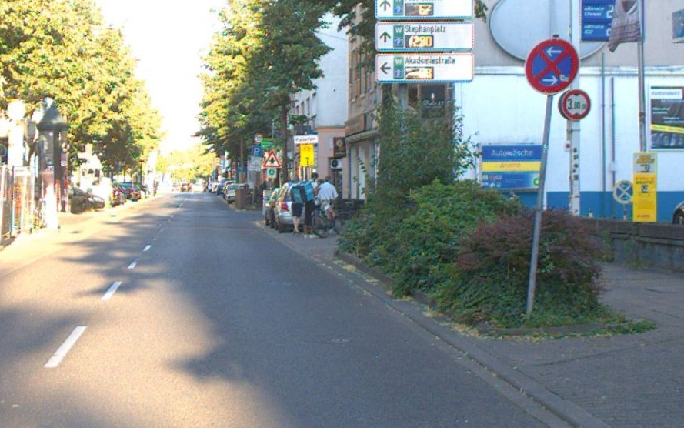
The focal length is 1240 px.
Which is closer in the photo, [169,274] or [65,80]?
[169,274]

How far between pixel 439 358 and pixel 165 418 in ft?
12.2

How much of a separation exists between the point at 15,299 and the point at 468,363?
7.44 metres

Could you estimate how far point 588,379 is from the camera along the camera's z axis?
9707 mm

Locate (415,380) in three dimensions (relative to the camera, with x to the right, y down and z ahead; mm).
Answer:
(571, 1251, 9930)

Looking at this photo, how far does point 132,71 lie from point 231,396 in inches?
2411

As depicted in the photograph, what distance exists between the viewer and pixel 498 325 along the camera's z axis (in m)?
12.7

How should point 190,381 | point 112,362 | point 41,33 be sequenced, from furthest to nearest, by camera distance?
point 41,33 → point 112,362 → point 190,381

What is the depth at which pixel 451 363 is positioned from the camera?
1086 cm

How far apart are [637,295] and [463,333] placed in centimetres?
398

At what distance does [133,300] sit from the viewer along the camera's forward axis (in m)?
15.8

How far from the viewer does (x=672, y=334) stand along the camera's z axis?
12.3m

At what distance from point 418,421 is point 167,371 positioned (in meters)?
2.59

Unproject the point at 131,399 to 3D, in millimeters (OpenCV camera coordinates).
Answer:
(-1460, 1234, 8593)

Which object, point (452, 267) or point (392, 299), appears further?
point (392, 299)

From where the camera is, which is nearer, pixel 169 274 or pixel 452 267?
pixel 452 267

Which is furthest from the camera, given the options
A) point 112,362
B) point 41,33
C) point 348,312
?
point 41,33

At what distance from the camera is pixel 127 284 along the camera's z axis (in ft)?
60.2

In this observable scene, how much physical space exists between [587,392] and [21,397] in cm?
403

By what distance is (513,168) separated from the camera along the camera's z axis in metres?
35.8

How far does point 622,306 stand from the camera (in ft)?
45.6

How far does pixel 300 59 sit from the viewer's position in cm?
4853

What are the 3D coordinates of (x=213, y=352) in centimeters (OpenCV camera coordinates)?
(-116, 119, 1113)
